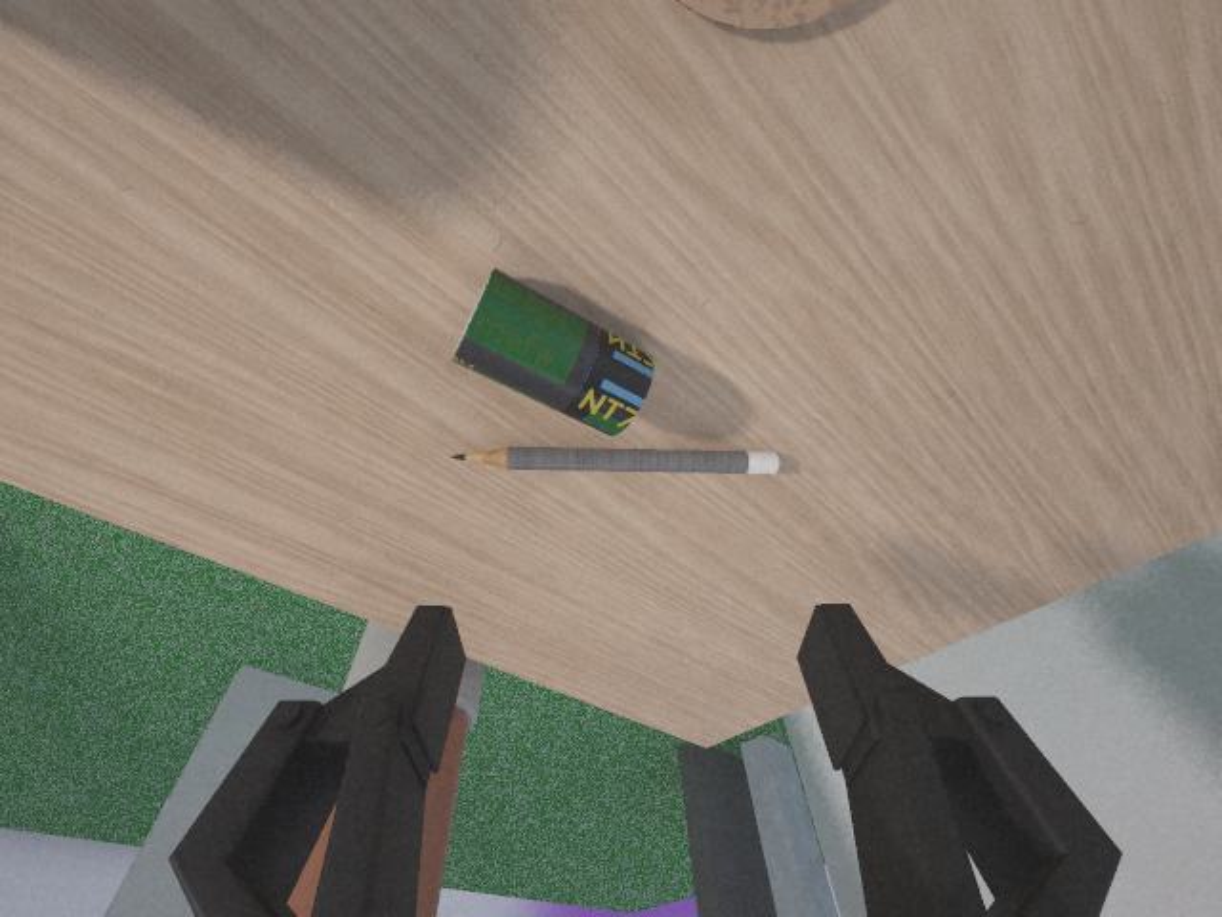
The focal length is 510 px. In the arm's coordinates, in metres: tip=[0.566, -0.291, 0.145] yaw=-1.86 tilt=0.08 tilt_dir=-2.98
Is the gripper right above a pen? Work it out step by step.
Pen: pixel (629, 459)
Where the gripper would land: (616, 421)
Error right in the picture ≈ 0.007 m
Error up in the picture ≈ -0.038 m
Picture right, in the arm's axes = (cos(yaw), sin(yaw)) = (cos(-1.86), sin(-1.86)) = (-0.285, -0.958)
Picture up, in the arm's axes = (-sin(yaw), cos(yaw)) = (0.958, -0.285)
Move = error right · picture right + error up · picture up = 0.007 · (-0.285, -0.958) + (-0.038) · (0.958, -0.285) = (-0.038, 0.004) m
Target = tip + move = (0.566, -0.291) + (-0.038, 0.004) = (0.528, -0.287) m
Length of the move = √((-0.038)² + 0.004²) = 0.038 m
Lined up (within 0.02 m)? 0.038 ≥ 0.02, so no
